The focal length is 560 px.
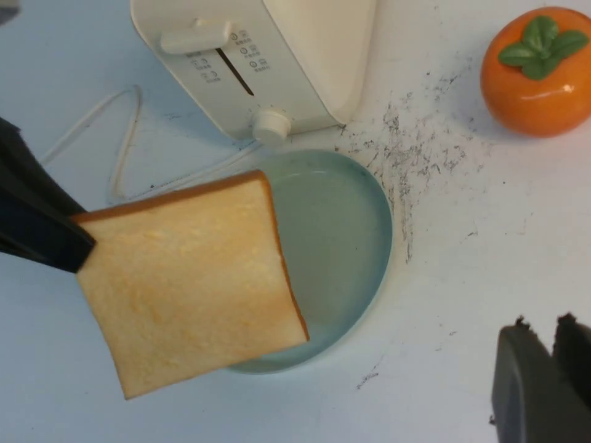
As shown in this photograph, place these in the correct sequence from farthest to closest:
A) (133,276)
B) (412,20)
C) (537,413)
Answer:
(412,20) > (133,276) > (537,413)

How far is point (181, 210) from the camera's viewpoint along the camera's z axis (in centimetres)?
30.0

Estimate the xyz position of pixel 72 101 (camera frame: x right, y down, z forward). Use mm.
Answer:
(-287, -155, 745)

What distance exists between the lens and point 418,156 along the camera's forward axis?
0.429 metres

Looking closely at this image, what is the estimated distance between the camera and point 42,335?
55.1 cm

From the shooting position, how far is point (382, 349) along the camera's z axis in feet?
1.210

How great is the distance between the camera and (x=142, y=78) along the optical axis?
68.7cm

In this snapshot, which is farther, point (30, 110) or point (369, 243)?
point (30, 110)

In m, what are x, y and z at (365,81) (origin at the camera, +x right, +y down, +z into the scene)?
(0.062, -0.125, 0.498)

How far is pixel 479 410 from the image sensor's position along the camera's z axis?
321 mm

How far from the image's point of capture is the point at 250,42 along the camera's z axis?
15.25 inches

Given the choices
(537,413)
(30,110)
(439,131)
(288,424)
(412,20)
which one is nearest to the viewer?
(537,413)

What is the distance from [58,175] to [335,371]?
453 mm

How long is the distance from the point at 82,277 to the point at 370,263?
0.189 meters

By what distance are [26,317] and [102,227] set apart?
33.6 cm

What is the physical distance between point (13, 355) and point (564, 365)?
1.883ft

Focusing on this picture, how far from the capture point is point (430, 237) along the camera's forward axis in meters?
0.391

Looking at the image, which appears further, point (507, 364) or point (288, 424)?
point (288, 424)

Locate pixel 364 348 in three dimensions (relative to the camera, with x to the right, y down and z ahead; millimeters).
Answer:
(47, 86, 376)

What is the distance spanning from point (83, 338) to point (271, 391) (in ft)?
0.708

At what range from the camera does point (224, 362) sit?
329 millimetres

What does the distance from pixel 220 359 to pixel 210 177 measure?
0.801 ft

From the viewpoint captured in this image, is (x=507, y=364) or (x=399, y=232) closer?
(x=507, y=364)
